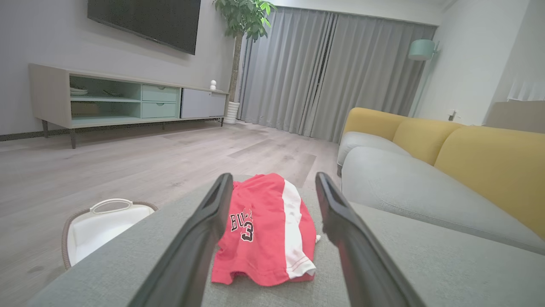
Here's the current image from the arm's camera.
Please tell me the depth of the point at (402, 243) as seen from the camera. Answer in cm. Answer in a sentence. From the look of it, the point at (402, 243) is 34.8 cm from the camera.
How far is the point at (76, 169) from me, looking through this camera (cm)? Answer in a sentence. From where the picture was taken, the point at (76, 169) is about 112.1 cm away.
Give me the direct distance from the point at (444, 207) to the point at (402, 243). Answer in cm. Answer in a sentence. A string stretched from the point at (444, 207) to the point at (402, 243) would measure 44.5 cm.
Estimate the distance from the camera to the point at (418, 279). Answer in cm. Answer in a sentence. Relative to the camera, the point at (418, 279) sits at a depth of 27.4 cm.
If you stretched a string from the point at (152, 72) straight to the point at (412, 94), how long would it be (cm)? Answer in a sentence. Taking depth into account, the point at (152, 72) and the point at (412, 94) are 366.4 cm apart.
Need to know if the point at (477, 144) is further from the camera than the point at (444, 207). Yes.
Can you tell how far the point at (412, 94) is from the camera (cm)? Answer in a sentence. The estimated depth of the point at (412, 94) from the camera is 324.6 cm.
